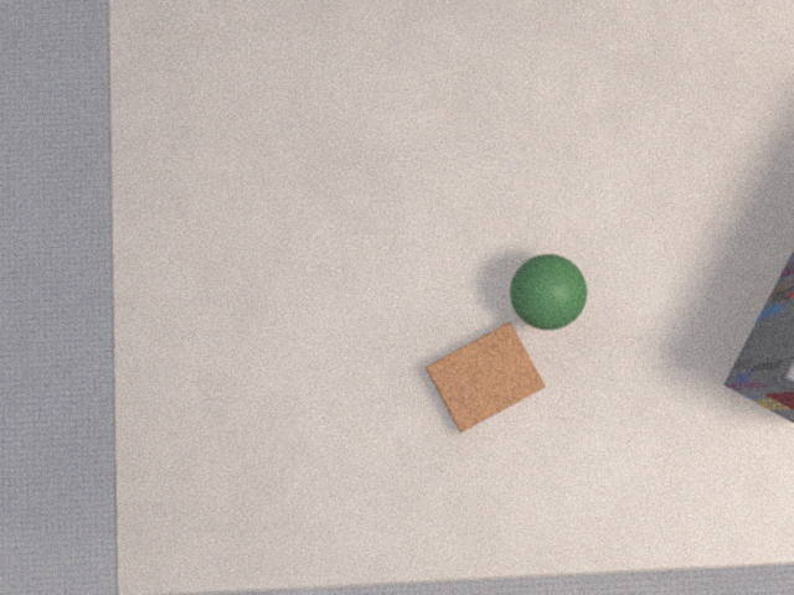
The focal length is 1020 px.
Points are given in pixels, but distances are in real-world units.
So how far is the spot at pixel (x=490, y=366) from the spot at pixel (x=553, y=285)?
~0.062m
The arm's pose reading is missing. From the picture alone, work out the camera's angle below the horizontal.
~83°
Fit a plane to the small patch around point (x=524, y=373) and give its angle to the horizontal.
~0°
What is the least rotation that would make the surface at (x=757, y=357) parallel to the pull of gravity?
~0°
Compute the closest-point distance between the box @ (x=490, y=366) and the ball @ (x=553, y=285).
~0.007m
